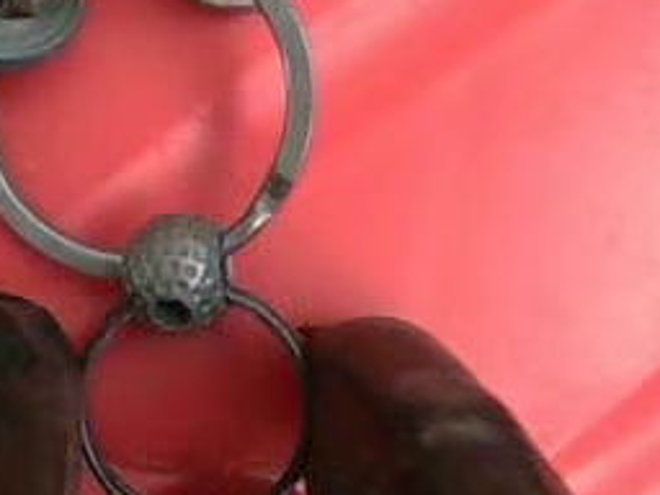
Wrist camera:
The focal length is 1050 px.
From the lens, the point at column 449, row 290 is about 11.4 cm away.
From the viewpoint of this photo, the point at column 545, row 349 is 11.9 cm away.
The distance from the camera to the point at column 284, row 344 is 10.2 cm.
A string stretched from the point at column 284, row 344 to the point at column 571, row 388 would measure 3.5 cm.
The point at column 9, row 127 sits 9.9 cm from the camera.
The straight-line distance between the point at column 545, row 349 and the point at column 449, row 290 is 1.4 cm.
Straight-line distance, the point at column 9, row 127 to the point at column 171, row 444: 3.6 cm.
